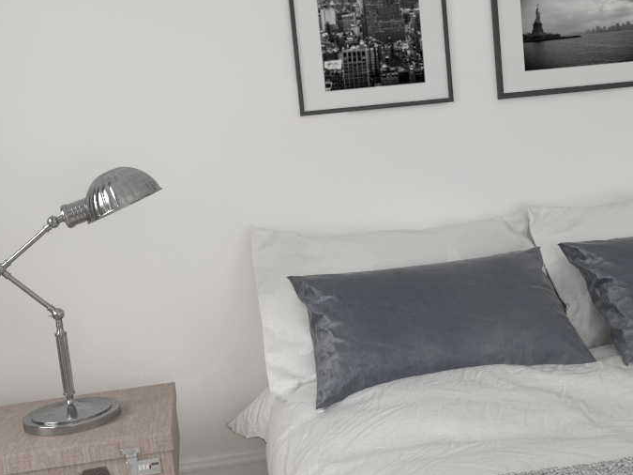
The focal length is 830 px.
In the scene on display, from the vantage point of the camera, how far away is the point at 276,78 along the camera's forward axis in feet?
9.34

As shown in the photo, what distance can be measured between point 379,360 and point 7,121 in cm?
145

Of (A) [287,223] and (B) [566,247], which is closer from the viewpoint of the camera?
(B) [566,247]

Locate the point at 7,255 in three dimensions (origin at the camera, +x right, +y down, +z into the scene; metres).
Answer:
(-1.03, 0.06, 2.76)

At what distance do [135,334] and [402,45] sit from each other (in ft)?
4.45

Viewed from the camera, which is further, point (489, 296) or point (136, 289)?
point (136, 289)

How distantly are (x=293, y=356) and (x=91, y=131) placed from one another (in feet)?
3.35

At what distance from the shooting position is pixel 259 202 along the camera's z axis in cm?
287

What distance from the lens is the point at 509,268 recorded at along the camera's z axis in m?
2.52

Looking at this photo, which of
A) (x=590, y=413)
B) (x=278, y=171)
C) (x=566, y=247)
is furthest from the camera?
(x=278, y=171)

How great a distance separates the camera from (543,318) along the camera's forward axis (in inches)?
93.6

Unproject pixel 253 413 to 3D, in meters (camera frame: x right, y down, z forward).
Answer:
(-0.20, 0.57, 2.66)

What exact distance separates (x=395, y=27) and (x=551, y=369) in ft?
4.25

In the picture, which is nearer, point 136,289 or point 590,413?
point 590,413

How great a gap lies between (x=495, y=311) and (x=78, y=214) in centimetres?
120

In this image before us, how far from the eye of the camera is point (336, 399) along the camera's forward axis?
2.26m

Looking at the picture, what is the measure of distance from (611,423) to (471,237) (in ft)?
2.92

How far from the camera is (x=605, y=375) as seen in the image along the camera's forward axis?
7.32 feet

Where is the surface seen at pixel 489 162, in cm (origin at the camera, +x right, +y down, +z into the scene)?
(62, -27, 299)

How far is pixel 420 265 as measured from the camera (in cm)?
257

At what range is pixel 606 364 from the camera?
7.61 ft

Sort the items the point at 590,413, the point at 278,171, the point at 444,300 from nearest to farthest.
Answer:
1. the point at 590,413
2. the point at 444,300
3. the point at 278,171

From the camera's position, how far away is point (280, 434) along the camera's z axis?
2.27 meters
